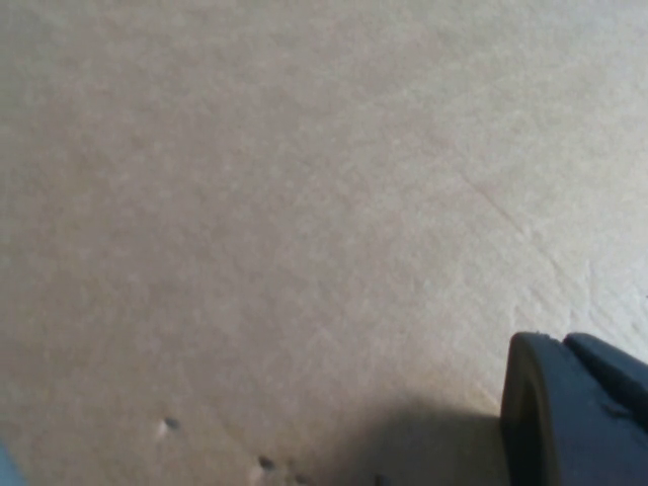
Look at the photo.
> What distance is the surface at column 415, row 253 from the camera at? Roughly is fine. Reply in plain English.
0.13 metres.
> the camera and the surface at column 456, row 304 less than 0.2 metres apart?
Yes.
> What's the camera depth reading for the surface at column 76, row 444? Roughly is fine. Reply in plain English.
The surface at column 76, row 444 sits about 0.10 metres away.
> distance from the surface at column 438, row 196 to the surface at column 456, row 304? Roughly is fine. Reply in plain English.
~0.03 metres
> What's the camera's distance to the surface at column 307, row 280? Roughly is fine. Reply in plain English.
Around 0.12 metres.
